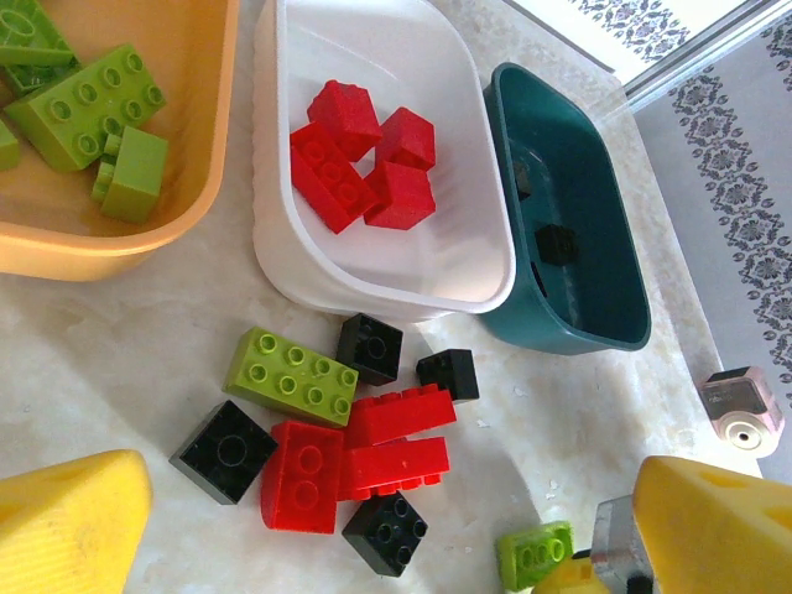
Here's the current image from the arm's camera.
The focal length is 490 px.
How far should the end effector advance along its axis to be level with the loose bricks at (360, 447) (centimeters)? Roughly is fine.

12 centimetres

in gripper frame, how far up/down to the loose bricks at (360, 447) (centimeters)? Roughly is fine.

down by 10 centimetres

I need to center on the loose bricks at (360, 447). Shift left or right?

left

